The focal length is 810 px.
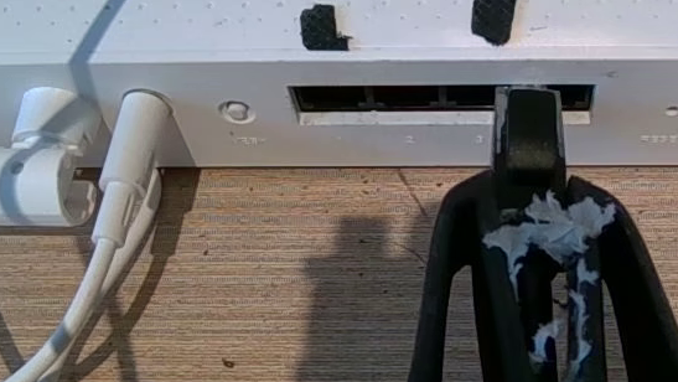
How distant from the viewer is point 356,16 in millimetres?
141

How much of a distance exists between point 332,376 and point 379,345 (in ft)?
0.033

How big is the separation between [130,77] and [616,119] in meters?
0.087

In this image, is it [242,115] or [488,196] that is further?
[242,115]

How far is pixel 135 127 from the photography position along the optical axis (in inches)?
5.84

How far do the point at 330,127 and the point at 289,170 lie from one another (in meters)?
0.019

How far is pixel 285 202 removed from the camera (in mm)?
165

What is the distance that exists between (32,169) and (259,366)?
5.1 centimetres

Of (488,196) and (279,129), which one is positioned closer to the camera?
(488,196)

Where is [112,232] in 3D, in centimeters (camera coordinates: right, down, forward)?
(-3.7, 0.7, 14.0)

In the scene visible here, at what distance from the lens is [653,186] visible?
0.154 m

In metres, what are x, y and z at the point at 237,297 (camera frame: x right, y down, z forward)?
(-0.019, 0.020, 0.156)

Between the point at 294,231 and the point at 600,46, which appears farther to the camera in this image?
the point at 294,231

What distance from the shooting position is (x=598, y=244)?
10.9 cm

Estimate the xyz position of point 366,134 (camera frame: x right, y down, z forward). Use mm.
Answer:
(6, -11, 156)

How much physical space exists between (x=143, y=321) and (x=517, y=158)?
8.0 cm

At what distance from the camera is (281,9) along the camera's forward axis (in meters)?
0.144

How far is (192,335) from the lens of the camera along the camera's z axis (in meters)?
0.154

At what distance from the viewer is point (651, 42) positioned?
129mm

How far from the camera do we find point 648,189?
154 millimetres

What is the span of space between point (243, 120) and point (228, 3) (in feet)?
0.073
